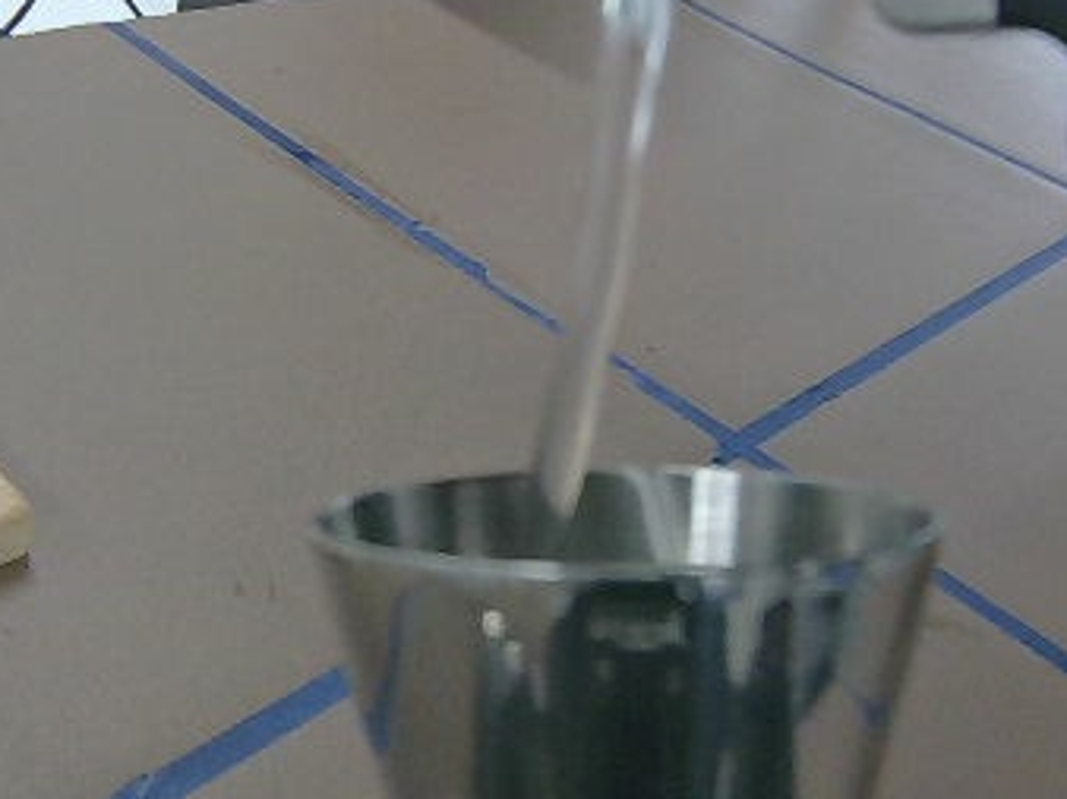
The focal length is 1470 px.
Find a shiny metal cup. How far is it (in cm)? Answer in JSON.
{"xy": [626, 708], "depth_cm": 9.5}
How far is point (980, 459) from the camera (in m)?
0.567
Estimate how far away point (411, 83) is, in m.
0.768
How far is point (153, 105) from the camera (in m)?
0.678
